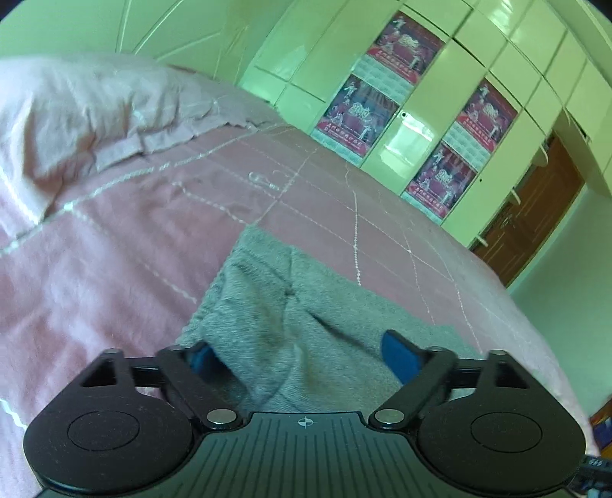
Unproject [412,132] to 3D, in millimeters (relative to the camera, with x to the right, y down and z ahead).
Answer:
(731, -895, 1678)

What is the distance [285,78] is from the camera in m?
1.568

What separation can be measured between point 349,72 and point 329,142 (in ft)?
1.635

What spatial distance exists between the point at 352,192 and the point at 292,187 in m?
0.263

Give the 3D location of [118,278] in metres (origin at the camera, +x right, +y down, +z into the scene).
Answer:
(-0.120, 0.008, 0.160)

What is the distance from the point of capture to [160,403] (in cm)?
6.1

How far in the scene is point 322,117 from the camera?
5.545ft

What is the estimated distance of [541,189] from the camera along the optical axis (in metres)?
2.067

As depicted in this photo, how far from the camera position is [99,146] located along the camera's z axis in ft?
0.787

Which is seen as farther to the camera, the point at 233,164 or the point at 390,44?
the point at 390,44

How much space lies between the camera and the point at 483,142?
1.633m

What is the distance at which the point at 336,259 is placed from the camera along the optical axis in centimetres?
38.3

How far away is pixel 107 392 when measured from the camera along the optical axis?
0.060 meters

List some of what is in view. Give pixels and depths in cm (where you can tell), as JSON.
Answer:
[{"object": "pillow", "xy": [88, 114], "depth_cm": 21.3}, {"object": "pink quilted bedspread", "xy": [114, 268], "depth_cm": 16.4}, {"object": "pants", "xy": [275, 313]}]

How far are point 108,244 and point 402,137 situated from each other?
6.310ft

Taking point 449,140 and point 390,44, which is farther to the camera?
point 449,140

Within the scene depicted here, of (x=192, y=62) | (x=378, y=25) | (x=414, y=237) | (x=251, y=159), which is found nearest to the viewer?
(x=251, y=159)

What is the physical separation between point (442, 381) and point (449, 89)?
2.080 metres
